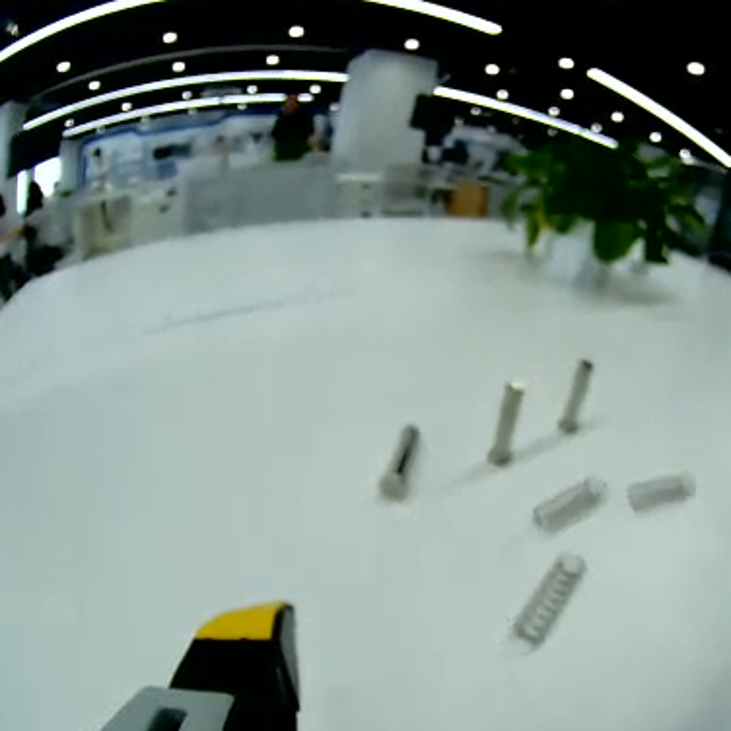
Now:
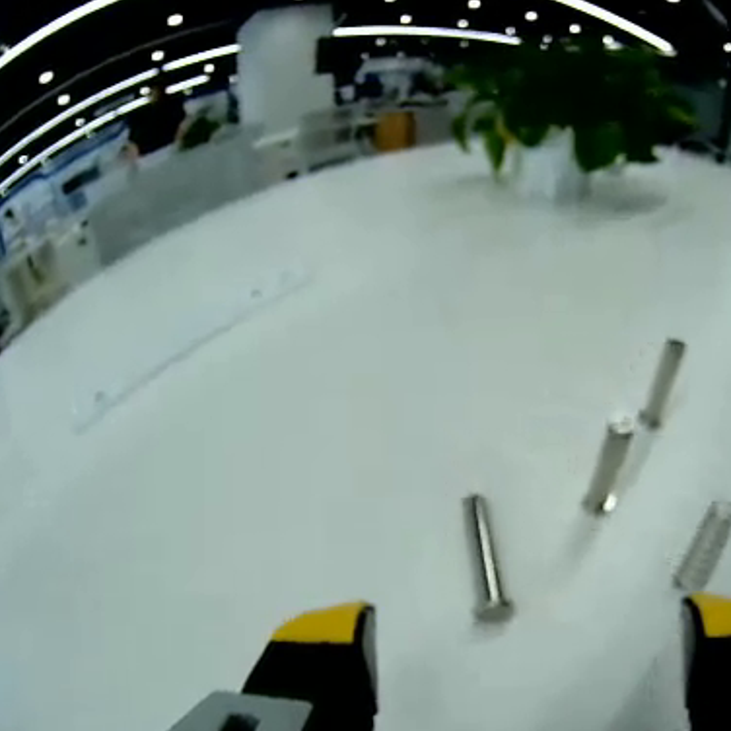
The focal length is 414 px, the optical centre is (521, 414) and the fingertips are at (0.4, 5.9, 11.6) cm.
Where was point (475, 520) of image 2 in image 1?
[406, 439]
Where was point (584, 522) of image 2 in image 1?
[486, 466]
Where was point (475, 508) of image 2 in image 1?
[408, 434]
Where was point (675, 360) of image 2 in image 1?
[585, 377]
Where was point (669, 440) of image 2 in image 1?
[578, 442]
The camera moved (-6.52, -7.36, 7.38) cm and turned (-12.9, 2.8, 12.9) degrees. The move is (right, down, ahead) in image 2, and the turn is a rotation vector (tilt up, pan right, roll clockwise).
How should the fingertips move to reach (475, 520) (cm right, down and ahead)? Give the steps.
Match in image 1: (406, 439)
Lens distortion: small
With the camera's turn undone = (406, 439) rotated by (12.9, -2.8, -12.9) degrees = (381, 374)
Shift in y = 374 − 520 = -146 px
Pixels from centre = 374 − 414 = -40 px
Depth = (focal length × move down − pixels from centre × move ahead) / shift = (414 × (-7.36) − (-40) × 7.38) / (-146) = (-3047.04 − (-295.2)) / (-146) = -2751.84 / (-146) = 18.8 cm
Right of the camera ≈ -2.2 cm
Down from the camera ≈ 5.0 cm
Offset = (right, down, depth) − fingertips = (-2.2, 5.0, 18.8) − (0.4, 5.9, 11.6) = (-2.6, -0.9, 7.2) cm
Between the fingers? no
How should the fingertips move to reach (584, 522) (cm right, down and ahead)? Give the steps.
Match in image 1: (486, 466)
Lens distortion: small
With the camera's turn undone = (486, 466) rotated by (12.9, -2.8, -12.9) degrees = (468, 382)
Shift in y = 382 − 522 = -140 px
Pixels from centre = 382 − 414 = -32 px
Depth = (focal length × move down − pixels from centre × move ahead) / shift = (414 × (-7.36) − (-32) × 7.38) / (-140) = (-3047.04 − (-236.16)) / (-140) = -2810.88 / (-140) = 20.1 cm
Right of the camera ≈ 3.1 cm
Down from the camera ≈ 5.4 cm
Offset = (right, down, depth) − fingertips = (3.1, 5.4, 20.1) − (0.4, 5.9, 11.6) = (2.7, -0.5, 8.5) cm
Between the fingers? no
